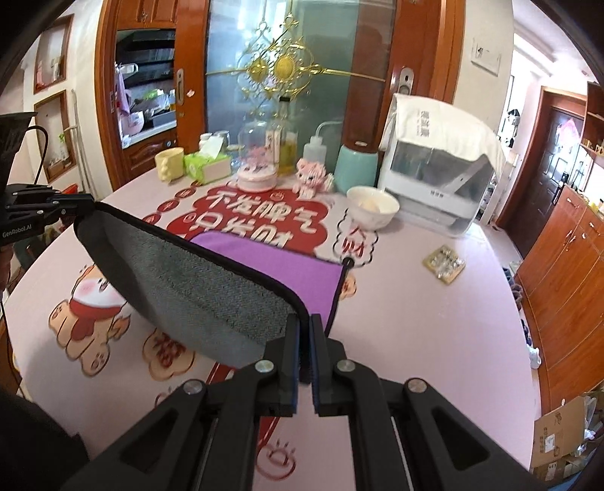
Question: How far from the camera would you say the spot at pixel (259,411) is? Give it in cm.
Answer: 6 cm

Question: Distance of the pink printed tablecloth at (434,321) from the lens? Give it in cm.
Answer: 32 cm

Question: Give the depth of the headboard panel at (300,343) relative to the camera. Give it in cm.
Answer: I'd need a view that shows the headboard panel, and this one doesn't.

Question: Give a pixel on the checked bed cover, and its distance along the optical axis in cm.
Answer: This photo doesn't show any checked bed cover.

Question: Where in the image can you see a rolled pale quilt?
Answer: I don't see a rolled pale quilt.

